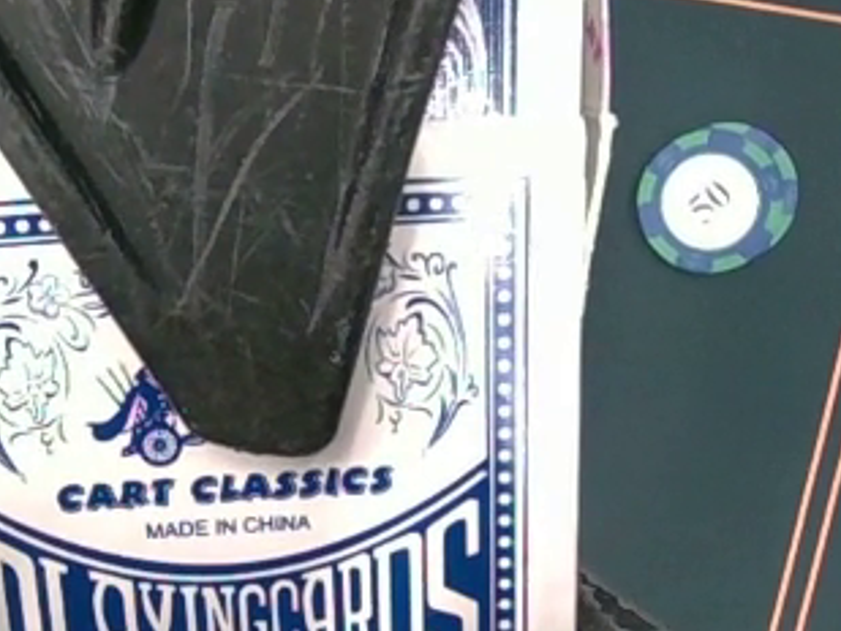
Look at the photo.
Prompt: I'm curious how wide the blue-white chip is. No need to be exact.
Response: 2 in

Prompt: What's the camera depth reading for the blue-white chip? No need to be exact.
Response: 13 in

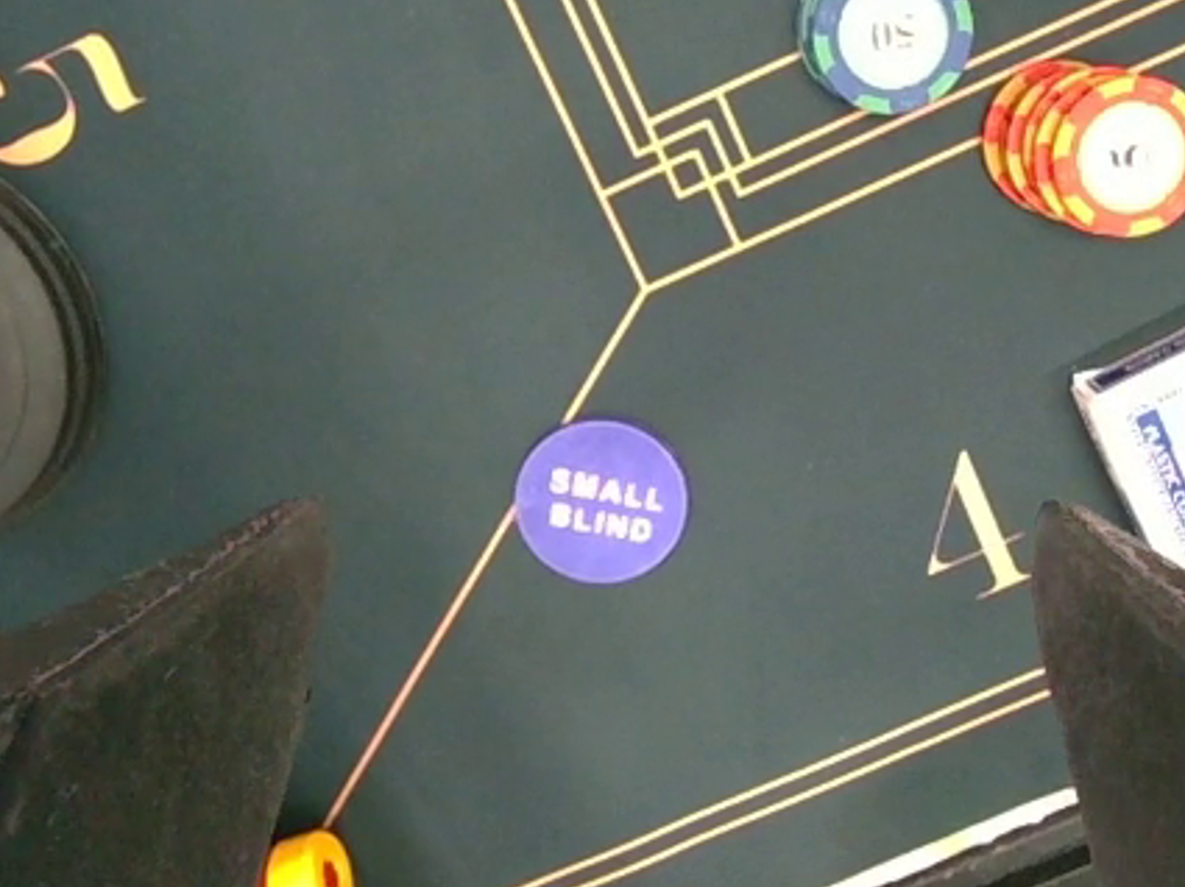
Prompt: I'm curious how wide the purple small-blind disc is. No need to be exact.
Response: 2 in

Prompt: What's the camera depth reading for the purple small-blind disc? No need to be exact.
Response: 13 in

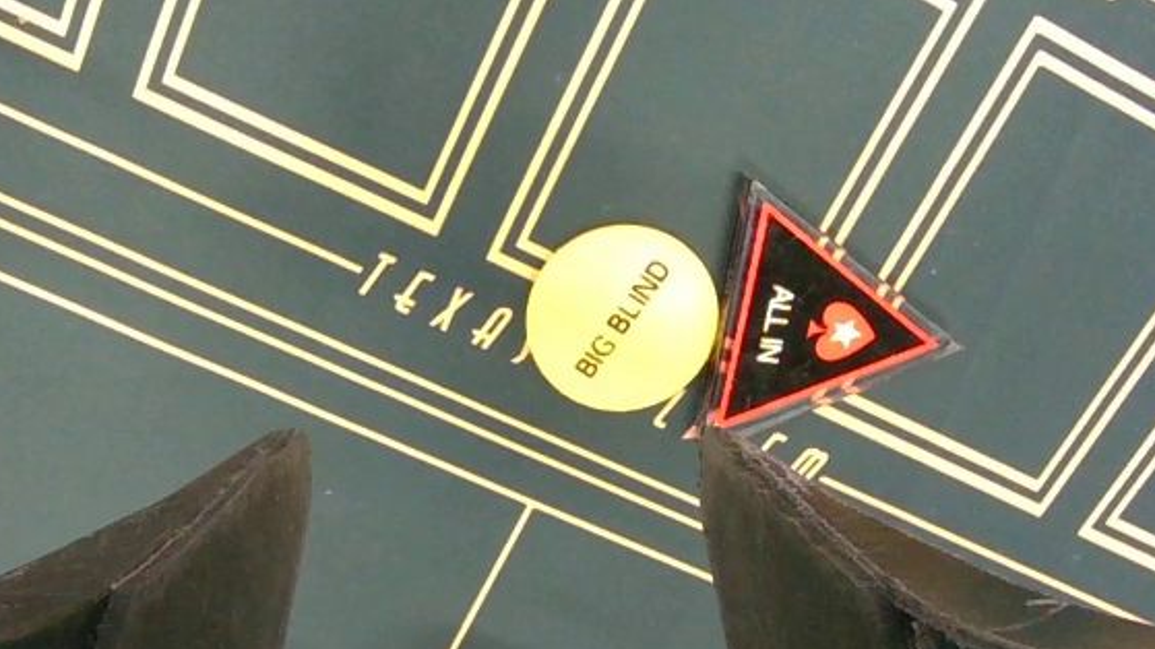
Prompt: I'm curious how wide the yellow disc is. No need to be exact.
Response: 2 in

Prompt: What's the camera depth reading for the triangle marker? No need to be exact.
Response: 9 in

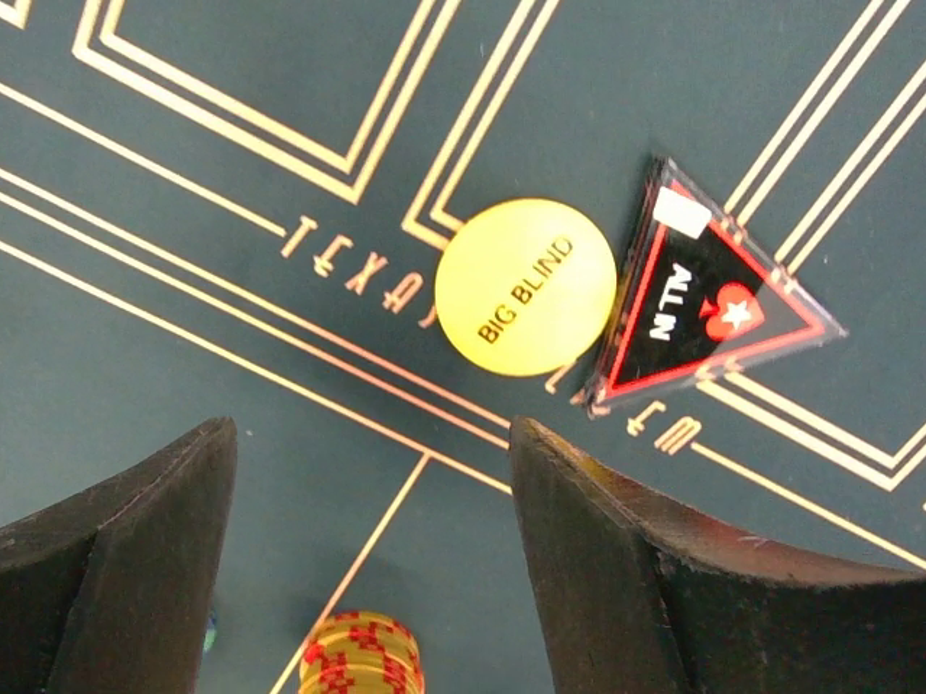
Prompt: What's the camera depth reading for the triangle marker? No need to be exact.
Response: 6 in

